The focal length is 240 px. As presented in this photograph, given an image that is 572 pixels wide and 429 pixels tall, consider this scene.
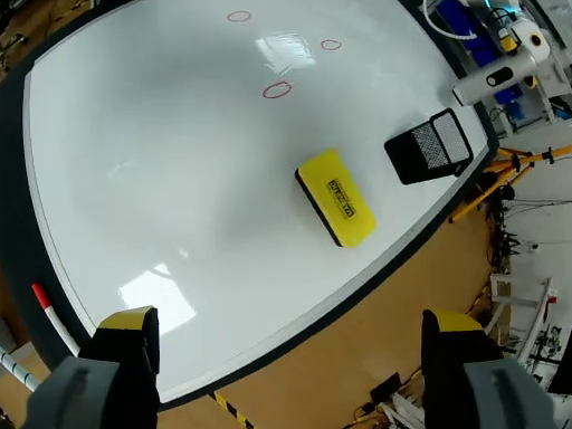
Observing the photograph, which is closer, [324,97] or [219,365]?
[219,365]

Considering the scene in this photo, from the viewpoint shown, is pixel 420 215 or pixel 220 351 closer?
pixel 220 351

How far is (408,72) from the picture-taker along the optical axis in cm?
35.5

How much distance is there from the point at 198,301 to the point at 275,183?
0.16 m

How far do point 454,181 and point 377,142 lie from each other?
0.662 feet

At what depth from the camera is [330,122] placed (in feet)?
0.95

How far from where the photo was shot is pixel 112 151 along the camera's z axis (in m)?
0.21

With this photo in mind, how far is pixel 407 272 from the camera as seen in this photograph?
1.28m

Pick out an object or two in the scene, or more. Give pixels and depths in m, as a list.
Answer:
- eraser (336,197): 0.255 m

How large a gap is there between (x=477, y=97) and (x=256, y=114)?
1.256ft

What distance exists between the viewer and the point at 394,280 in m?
1.25

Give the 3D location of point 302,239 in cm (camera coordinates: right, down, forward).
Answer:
(1.8, 2.9, 26.8)

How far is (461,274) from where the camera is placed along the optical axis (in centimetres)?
146.2

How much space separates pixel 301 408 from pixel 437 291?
1198mm

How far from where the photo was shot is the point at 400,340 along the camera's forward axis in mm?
1247

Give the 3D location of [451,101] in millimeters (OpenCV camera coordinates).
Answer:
(380, -260, 395)

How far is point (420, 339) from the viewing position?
4.268 feet

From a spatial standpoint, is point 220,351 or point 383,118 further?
point 383,118
